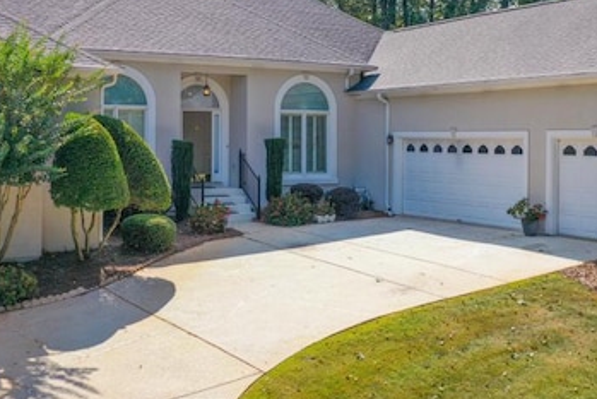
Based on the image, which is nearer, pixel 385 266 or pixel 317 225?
pixel 385 266

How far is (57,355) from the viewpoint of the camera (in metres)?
6.94

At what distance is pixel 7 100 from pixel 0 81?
26 cm

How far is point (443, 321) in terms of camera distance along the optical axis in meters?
7.69

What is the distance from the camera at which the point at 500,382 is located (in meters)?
6.42

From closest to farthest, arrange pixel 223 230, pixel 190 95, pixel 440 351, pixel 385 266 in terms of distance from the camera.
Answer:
pixel 440 351, pixel 385 266, pixel 223 230, pixel 190 95

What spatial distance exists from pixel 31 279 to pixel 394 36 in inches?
534

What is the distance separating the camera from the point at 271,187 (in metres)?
15.4

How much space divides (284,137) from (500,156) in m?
5.38

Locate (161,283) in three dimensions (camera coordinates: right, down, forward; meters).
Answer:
(-1.97, 1.20, 9.58)

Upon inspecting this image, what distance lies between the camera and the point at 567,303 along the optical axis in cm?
848

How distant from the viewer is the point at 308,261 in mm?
10735

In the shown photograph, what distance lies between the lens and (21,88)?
8.65 metres

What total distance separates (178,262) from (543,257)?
19.9ft

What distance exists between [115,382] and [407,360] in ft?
9.37

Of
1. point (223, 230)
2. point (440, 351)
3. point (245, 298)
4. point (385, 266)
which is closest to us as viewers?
point (440, 351)

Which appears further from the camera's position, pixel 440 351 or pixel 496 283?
pixel 496 283

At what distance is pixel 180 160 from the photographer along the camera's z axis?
14010mm

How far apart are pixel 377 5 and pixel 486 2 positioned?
18.1 ft

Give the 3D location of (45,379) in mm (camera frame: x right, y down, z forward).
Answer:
(-2344, 1657, 6270)

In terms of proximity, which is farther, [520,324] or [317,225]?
[317,225]

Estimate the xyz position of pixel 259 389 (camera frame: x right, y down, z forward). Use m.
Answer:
(-0.34, 1.69, 5.92)

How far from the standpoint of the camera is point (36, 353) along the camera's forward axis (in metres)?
6.97
